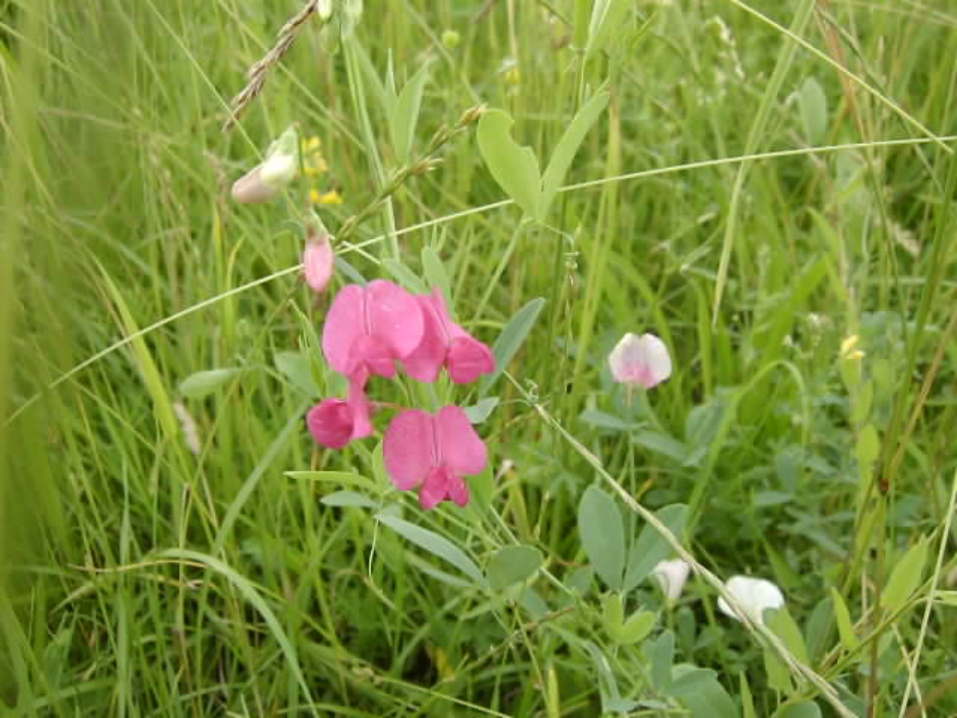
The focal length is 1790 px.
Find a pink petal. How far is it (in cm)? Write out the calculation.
Location: (344, 326)
Endpoints: (334, 368), (353, 284)
Size in pixels = √((353 - 334)² + (368 - 284)²) = 86 px
Physical size ≈ 1.4 cm
Depth = focal length × physical size / size in pixels = 1790 × 1.4 / 86 = 29.1 cm
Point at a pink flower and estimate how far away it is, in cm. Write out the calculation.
Location: (434, 453)
Endpoints: (386, 431), (476, 473)
Size in pixels = √((476 - 386)² + (473 - 431)²) = 99 px
Physical size ≈ 1.7 cm
Depth = focal length × physical size / size in pixels = 1790 × 1.7 / 99 = 30.7 cm
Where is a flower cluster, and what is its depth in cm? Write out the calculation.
Location: (423, 355)
Endpoints: (364, 286), (459, 504)
Size in pixels = √((459 - 364)² + (504 - 286)²) = 238 px
Physical size ≈ 4.0 cm
Depth = focal length × physical size / size in pixels = 1790 × 4.0 / 238 = 30.1 cm
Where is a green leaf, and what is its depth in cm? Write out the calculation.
Location: (570, 147)
Endpoints: (539, 210), (600, 91)
Size in pixels = √((600 - 539)² + (210 - 91)²) = 134 px
Physical size ≈ 2.4 cm
Depth = focal length × physical size / size in pixels = 1790 × 2.4 / 134 = 32.1 cm
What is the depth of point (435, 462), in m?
0.307
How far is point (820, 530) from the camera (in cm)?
44.1
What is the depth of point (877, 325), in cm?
46.0
